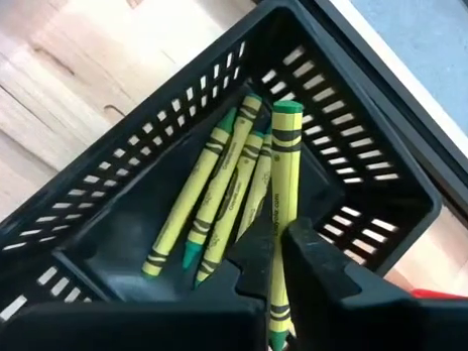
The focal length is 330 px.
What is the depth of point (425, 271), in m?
0.206
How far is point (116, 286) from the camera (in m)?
0.157
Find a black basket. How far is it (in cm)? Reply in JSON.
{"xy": [63, 253], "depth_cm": 14.9}
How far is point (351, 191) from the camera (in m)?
0.176
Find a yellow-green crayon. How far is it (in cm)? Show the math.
Pixel: (248, 111)
Edge pixels: (184, 268), (255, 95)
Span in the image = sqrt((255 - 184)^2 + (268 - 95)^2) = 187 px
Actual span: about 9.2 cm
Depth = focal length * actual span / span in the image = 330 * 9.2 / 187 = 16.2 cm
